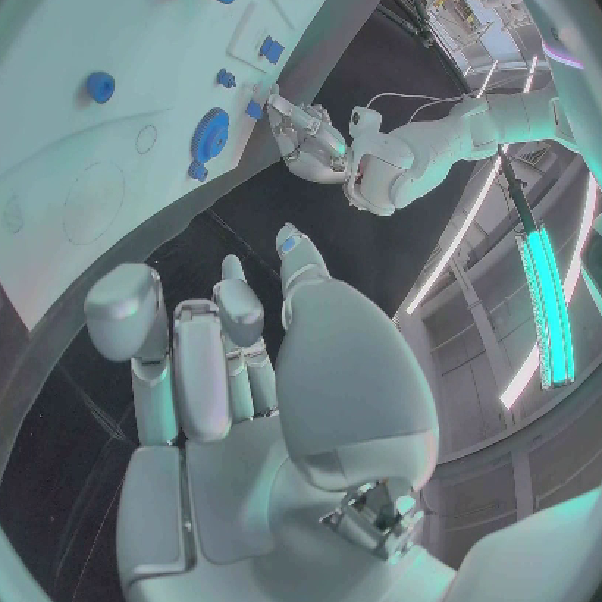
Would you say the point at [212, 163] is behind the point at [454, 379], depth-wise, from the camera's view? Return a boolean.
false
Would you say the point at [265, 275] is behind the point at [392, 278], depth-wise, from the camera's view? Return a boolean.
false
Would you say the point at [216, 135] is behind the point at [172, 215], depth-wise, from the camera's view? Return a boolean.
false
